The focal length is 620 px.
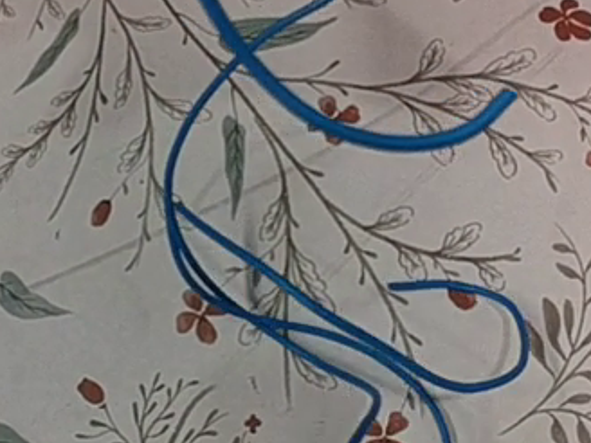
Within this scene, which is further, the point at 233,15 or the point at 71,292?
the point at 233,15

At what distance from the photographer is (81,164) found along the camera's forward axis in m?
0.171

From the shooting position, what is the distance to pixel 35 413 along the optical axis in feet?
0.489

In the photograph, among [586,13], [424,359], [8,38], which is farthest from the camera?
[8,38]

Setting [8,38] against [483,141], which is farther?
[8,38]

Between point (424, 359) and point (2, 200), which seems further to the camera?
point (2, 200)

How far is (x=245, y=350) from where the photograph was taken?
0.486 ft

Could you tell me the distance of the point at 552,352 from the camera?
0.138 m

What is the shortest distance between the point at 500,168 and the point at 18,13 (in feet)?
0.553

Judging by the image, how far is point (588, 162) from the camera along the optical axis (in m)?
0.152

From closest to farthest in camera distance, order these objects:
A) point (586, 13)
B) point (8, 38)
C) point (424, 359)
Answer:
point (424, 359)
point (586, 13)
point (8, 38)

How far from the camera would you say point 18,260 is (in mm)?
164

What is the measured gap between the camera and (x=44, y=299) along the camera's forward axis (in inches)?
6.27

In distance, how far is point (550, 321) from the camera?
0.461ft

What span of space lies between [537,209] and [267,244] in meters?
0.070

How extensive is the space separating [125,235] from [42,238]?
0.026 meters

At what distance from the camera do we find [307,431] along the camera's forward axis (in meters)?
0.140

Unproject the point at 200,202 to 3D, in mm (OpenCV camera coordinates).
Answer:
(-25, -5, 162)

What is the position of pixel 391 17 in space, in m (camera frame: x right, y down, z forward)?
(0.029, -0.060, 0.174)

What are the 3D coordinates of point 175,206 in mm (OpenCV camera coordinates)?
(-32, -4, 163)

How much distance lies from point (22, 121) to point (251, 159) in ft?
0.255

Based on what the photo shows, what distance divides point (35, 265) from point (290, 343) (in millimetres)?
76

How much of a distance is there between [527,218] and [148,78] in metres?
0.115
